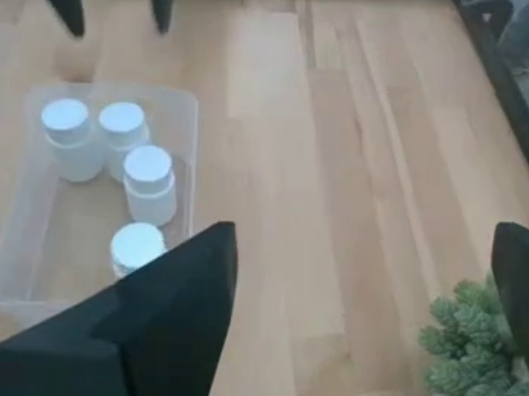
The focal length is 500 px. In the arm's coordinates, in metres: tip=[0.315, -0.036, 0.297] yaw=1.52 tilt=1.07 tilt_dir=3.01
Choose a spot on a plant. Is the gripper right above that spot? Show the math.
Plant: at (483, 366)
Where the gripper would land: below the picture
Error right in the picture ≈ 0.129 m
Error up in the picture ≈ 0.052 m
Picture right, in the arm's axes = (cos(yaw), sin(yaw)) = (cos(1.52), sin(1.52)) = (0.051, 0.999)
Picture up, in the arm's axes = (-sin(yaw), cos(yaw)) = (-0.999, 0.051)
Move = error right * picture right + error up * picture up = 0.129 * (0.051, 0.999) + 0.052 * (-0.999, 0.051) = (-0.045, 0.132) m
Goal = tip + move = (0.315, -0.036) + (-0.045, 0.132) = (0.270, 0.096) m
Length of the move = sqrt((-0.045)^2 + 0.132^2) = 0.139 m
Lined up (within 0.02 m)? 0.139 >= 0.02, so no
